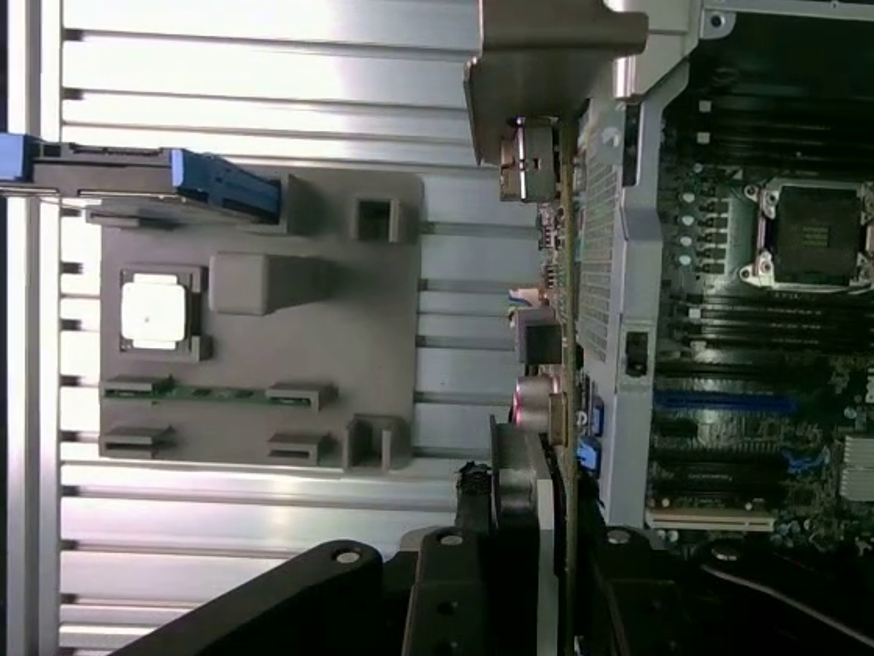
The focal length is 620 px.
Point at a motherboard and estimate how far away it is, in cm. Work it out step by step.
Pixel: (827, 372)
Opposite edges: (821, 549), (835, 102)
Size in the image = √((835 − 821)² + (549 − 102)²) = 447 px
Physical size ≈ 30.6 cm
Distance = focal length × physical size ÷ size in the image = 620 × 30.6 ÷ 447 = 42.4 cm
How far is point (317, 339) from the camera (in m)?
0.43
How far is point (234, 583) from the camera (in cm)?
43.9
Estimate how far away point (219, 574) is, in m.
0.44
